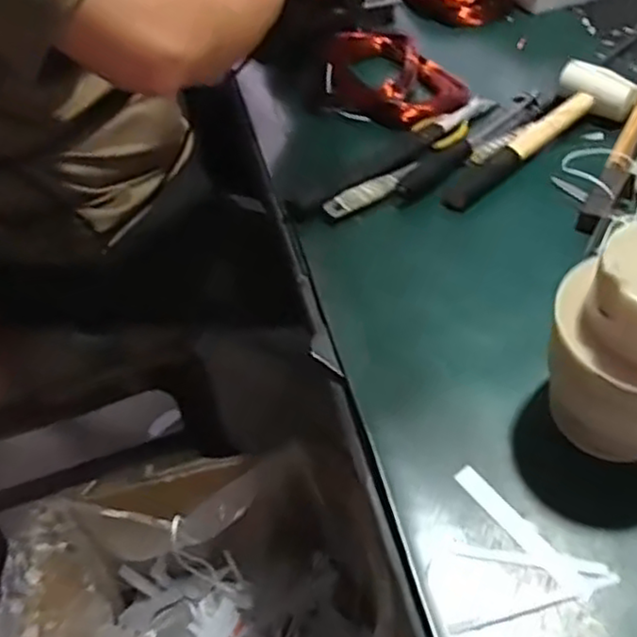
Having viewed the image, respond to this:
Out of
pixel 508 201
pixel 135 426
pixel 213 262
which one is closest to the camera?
pixel 508 201

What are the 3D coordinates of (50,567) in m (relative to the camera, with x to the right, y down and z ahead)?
(-0.292, 0.276, 0.803)

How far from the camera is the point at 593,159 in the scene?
660 mm

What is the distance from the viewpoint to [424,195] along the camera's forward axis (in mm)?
664

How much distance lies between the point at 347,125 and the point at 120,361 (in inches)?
17.32

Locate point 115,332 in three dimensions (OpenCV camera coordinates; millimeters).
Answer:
(-258, 17, 925)

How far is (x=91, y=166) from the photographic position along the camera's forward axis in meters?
0.842

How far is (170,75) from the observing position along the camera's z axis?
59.6 centimetres

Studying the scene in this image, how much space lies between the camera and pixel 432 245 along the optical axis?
642 millimetres

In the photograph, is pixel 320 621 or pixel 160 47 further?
pixel 320 621

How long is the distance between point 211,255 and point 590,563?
0.663 meters

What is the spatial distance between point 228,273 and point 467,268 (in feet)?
1.397

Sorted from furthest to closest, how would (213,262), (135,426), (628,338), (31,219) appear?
(135,426) → (213,262) → (31,219) → (628,338)

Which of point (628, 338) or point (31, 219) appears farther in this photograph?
point (31, 219)

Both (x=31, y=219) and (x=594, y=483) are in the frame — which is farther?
(x=31, y=219)

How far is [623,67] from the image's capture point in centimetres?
84.1

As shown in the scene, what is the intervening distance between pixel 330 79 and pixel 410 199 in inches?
9.75

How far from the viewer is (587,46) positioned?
2.949 feet

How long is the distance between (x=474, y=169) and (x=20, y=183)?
50.3 cm

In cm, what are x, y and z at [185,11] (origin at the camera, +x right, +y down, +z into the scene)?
(-10.5, -24.9, 57.1)

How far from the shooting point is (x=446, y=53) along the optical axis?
92.8 cm

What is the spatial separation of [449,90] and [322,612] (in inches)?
26.15

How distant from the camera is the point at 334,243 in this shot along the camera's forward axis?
0.653 m
